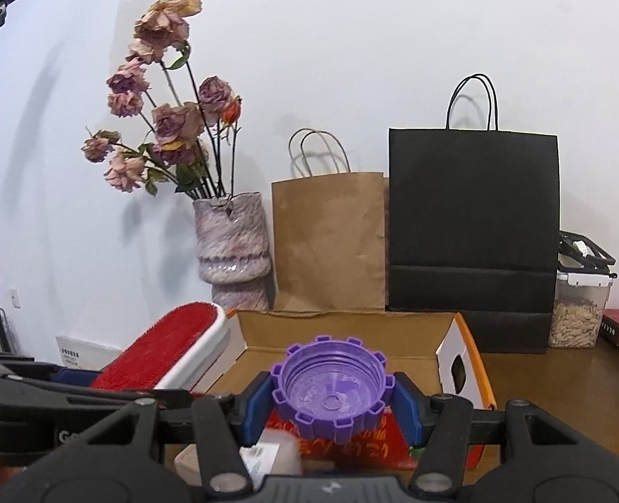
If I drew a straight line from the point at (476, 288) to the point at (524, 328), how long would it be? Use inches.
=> 3.9 inches
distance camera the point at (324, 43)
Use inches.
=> 22.7 inches
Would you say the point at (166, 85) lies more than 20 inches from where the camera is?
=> yes
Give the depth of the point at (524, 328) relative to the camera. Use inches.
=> 17.1 inches
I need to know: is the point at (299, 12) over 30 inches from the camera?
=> no
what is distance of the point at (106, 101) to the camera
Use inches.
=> 30.4 inches
